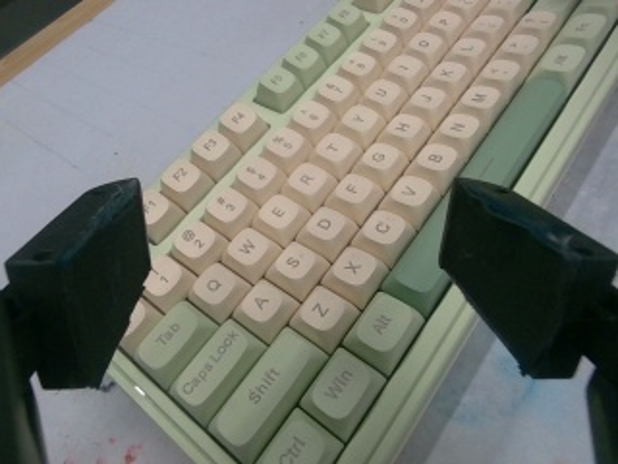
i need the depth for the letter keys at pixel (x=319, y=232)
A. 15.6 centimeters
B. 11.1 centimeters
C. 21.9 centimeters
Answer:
A
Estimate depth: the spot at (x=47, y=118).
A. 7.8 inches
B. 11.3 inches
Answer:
B
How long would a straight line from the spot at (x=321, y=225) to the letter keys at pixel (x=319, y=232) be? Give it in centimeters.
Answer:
0.4 centimeters
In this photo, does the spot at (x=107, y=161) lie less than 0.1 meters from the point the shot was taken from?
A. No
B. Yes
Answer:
A
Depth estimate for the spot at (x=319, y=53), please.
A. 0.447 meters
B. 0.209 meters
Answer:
B
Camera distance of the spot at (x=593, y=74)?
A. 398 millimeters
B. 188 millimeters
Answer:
B
